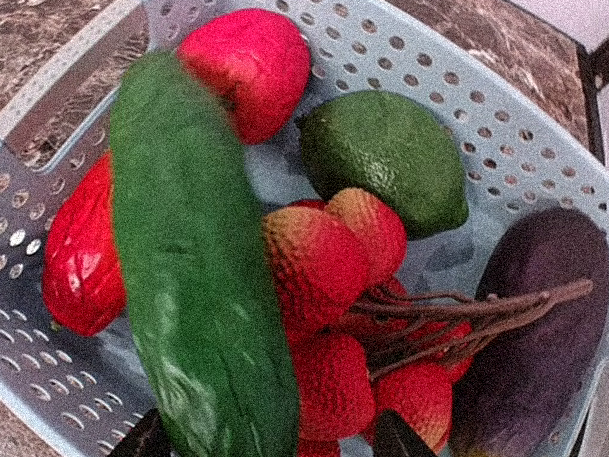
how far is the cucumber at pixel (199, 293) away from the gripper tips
Approximately 4.4 centimeters.
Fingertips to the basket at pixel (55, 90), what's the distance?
Approximately 13.6 centimeters.
